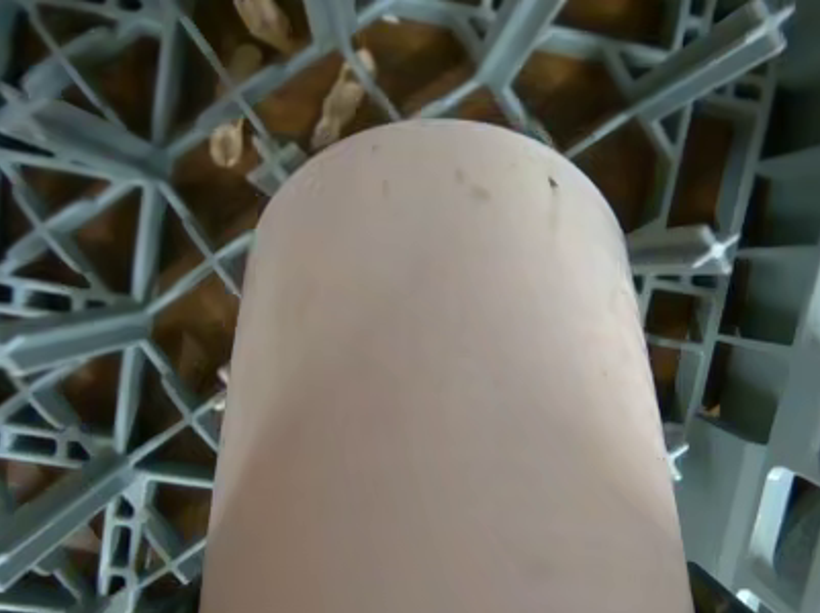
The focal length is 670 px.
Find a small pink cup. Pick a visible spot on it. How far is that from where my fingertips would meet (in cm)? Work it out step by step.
Where the fingertips would meet: pixel (448, 604), depth: about 9.5 cm
Small pink cup: pixel (436, 411), depth: about 7.0 cm
Forward = object depth - fingertip depth = 7.0 - 9.5 = -2.5 cm
Right of the fingertips: about -0.1 cm
Down from the fingertips: about -2.9 cm
Straight-line distance = sqrt(forward^2 + right^2 + down^2) = sqrt((-2.5)^2 + (-0.1)^2 + (-2.9)^2) = 3.8 cm
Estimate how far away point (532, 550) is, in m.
0.06
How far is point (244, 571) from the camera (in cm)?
6.8
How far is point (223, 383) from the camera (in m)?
0.24
